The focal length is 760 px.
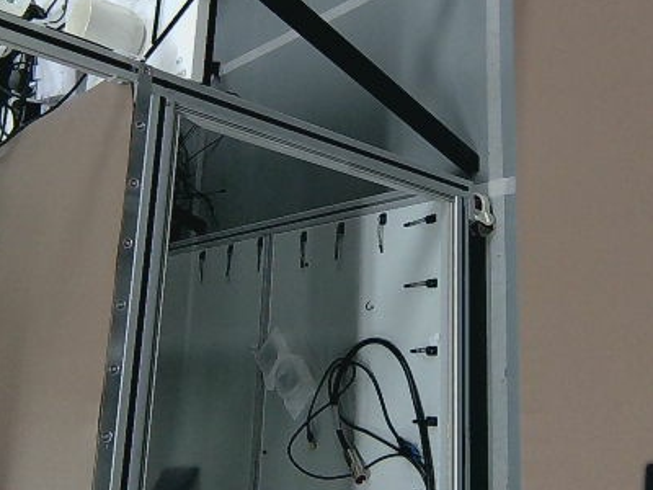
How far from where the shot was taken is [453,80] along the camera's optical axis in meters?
1.460

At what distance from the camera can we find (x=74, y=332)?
86.1cm

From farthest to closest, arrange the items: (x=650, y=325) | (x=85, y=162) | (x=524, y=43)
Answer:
(x=85, y=162) → (x=524, y=43) → (x=650, y=325)

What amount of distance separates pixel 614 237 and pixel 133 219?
528 mm

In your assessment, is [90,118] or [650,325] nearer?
[650,325]

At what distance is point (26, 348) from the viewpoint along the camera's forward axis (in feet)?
3.007

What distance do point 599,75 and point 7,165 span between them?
0.816 m

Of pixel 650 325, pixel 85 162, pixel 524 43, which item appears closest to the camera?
pixel 650 325

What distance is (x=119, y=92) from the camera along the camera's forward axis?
34.47 inches

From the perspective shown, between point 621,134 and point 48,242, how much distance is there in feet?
2.226

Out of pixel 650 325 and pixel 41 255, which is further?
pixel 41 255

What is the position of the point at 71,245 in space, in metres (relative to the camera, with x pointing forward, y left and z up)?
(0.892, 0.294, 0.000)

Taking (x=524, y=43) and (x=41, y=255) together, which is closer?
(x=524, y=43)

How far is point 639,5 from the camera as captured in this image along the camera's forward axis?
0.516 m

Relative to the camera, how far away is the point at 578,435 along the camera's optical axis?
19.39 inches

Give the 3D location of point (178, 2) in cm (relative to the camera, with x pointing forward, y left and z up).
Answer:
(93.5, 18.3, 30.0)

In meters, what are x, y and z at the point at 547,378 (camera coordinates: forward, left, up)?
(0.517, -0.151, -0.091)

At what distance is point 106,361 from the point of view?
821mm

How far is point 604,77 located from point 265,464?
3.813 ft

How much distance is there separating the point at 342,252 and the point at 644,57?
1006 mm

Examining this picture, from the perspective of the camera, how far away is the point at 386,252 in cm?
139.0

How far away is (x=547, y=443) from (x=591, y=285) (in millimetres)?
110

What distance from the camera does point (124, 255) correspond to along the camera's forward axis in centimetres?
83.5
